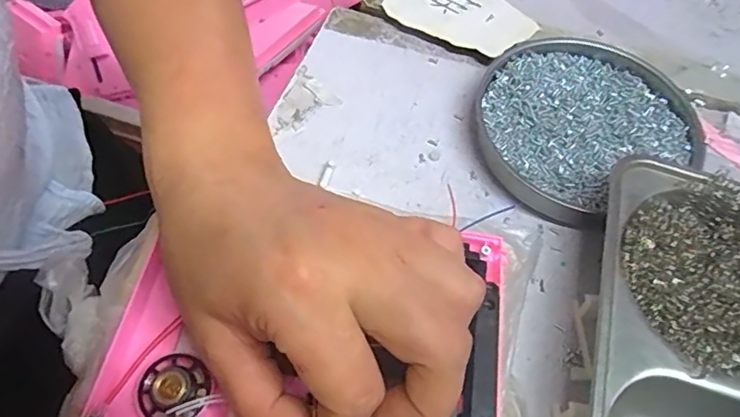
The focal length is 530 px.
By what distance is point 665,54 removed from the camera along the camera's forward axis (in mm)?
379

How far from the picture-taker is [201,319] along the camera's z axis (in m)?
0.19

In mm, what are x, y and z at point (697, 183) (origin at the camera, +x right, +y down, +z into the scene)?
(176, -14, 281)

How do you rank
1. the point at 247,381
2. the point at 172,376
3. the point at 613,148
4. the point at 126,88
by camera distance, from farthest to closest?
the point at 126,88, the point at 613,148, the point at 172,376, the point at 247,381

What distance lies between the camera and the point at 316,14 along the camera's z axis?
2.433 ft

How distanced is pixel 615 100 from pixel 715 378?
0.626 ft

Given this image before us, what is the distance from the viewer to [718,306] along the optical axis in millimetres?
246

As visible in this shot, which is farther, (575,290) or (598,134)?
(598,134)

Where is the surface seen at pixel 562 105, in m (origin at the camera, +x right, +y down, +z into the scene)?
(0.129, -0.069, 0.352)

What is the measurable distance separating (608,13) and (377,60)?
188 millimetres

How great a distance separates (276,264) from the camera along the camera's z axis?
16.6 centimetres

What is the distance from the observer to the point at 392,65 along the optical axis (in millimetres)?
373

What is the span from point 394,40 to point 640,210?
0.684 feet

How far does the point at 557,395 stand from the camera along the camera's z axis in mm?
262

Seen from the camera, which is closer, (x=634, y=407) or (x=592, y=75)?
(x=634, y=407)

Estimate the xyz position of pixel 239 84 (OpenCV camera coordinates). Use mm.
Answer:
(-62, -59, 249)

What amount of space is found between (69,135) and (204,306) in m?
0.27

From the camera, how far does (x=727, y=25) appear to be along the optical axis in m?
0.40

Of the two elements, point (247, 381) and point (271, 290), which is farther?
point (247, 381)

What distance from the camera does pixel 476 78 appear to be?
372 mm

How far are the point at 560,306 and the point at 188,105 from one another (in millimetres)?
215

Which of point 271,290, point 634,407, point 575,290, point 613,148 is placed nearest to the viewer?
point 271,290

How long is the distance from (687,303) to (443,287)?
14.5 cm
